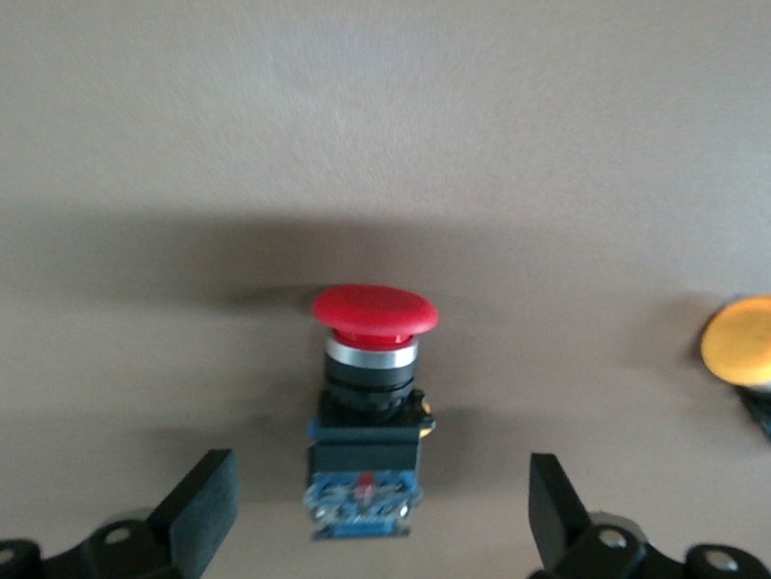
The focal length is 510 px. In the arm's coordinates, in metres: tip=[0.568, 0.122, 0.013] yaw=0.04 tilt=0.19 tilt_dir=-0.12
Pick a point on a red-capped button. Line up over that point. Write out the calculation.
Red-capped button: pixel (369, 316)
Where the gripper would land: (387, 466)
Offset right in the image ~ -0.004 m
Offset up in the image ~ 0.051 m
Image right, in the arm's axes = (cos(yaw), sin(yaw)) = (cos(0.04), sin(0.04)) = (0.999, 0.040)
Image up, in the arm's axes = (-sin(yaw), cos(yaw)) = (-0.040, 0.999)
Move = offset right * image right + offset up * image up = -0.004 * (0.999, 0.040) + 0.051 * (-0.040, 0.999) = (-0.006, 0.051) m
Goal = tip + move = (0.568, 0.122) + (-0.006, 0.051) = (0.562, 0.173) m
Length of the move = sqrt((-0.006)**2 + 0.051**2) = 0.051 m
Lined up already (within 0.02 m)? 0.051 >= 0.02, so no
